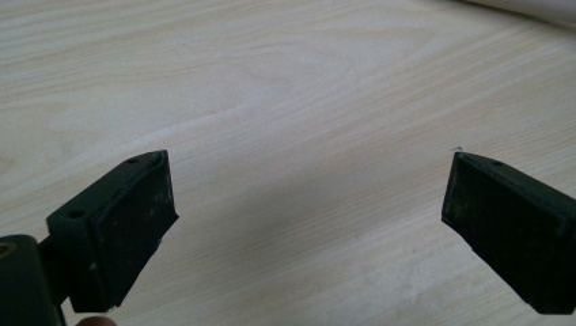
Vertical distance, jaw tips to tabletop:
0.045 metres
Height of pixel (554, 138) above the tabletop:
0.000 metres
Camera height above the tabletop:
0.153 metres
